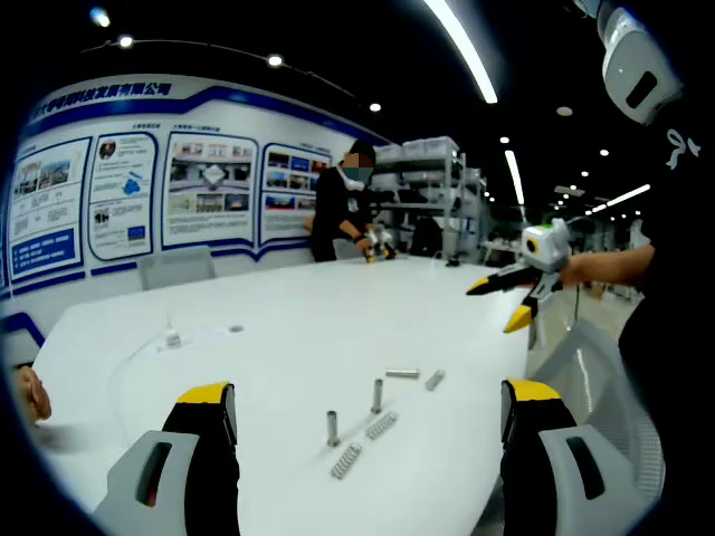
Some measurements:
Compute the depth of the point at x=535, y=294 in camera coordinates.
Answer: That's 0.27 meters.
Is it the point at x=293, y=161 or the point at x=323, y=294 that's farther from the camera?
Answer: The point at x=293, y=161 is deeper.
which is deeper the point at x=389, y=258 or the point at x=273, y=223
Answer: I think the point at x=273, y=223.
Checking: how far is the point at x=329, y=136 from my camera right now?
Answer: Its depth is about 2.66 meters.
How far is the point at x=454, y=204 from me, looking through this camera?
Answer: 2.77 meters, roughly.
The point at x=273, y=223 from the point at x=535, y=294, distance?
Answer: Around 2.49 meters, point to point.
